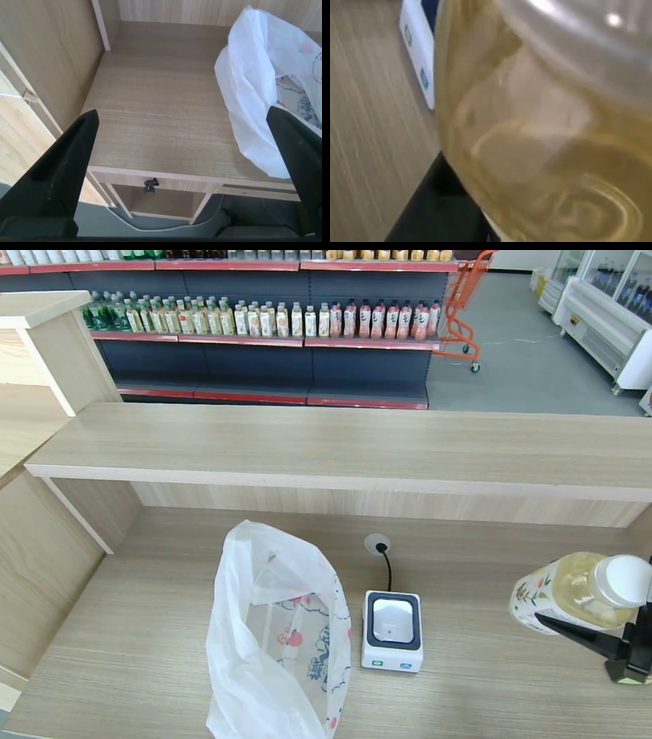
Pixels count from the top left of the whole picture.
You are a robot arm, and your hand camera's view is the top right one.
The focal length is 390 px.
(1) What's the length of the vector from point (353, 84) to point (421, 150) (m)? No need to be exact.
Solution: 0.08 meters
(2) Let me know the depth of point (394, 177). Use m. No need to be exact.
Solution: 0.35 meters
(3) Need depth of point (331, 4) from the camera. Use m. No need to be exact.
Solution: 0.39 meters
